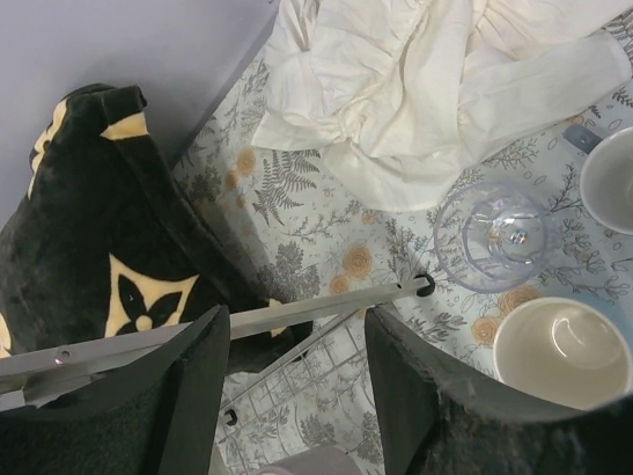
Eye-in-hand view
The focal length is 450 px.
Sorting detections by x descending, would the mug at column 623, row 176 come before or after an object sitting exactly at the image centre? Before
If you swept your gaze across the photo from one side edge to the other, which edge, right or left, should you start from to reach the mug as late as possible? Left
